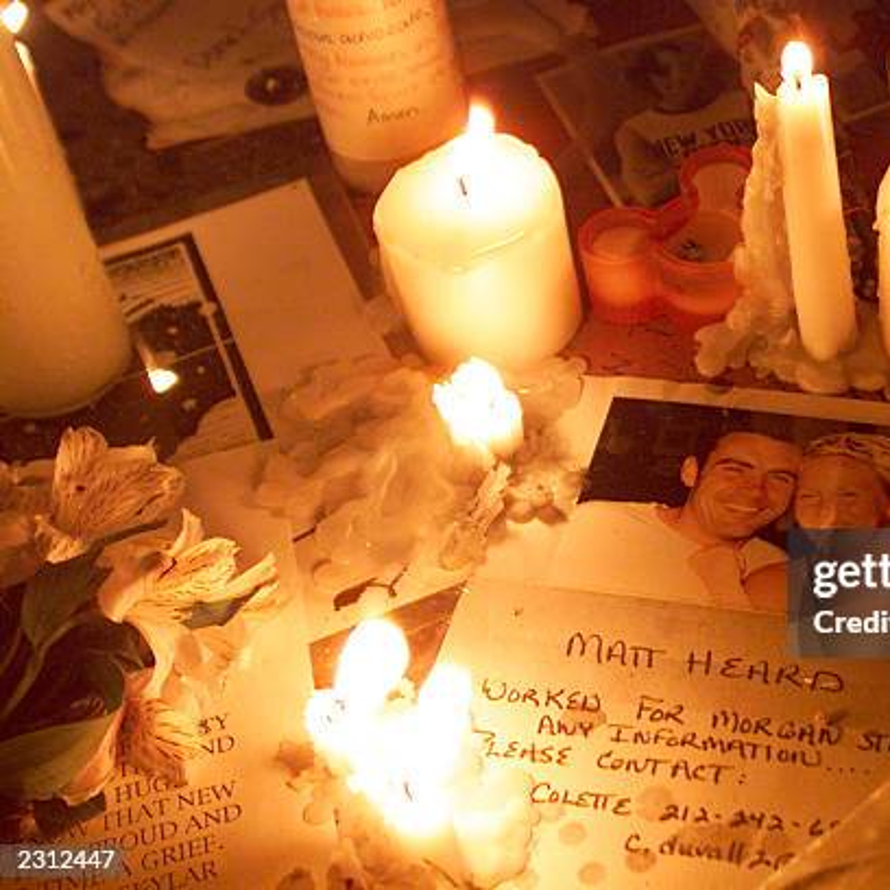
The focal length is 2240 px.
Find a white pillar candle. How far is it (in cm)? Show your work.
Location: (814, 208)
Edge pixels: (797, 42), (830, 356)
Span in pixels = sqrt((830 - 797)^2 + (356 - 42)^2) = 316 px
Real span ≈ 12.8 cm
Distance = focal length * real span / span in pixels = 2240 * 12.8 / 316 = 90.7 cm
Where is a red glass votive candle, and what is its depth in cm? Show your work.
Location: (696, 262)
Edge pixels: (692, 201), (696, 328)
Span in pixels = sqrt((696 - 692)^2 + (328 - 201)^2) = 127 px
Real span ≈ 5.6 cm
Distance = focal length * real span / span in pixels = 2240 * 5.6 / 127 = 98.8 cm
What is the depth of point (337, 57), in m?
1.013
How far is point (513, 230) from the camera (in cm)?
94.9
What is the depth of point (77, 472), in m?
0.911
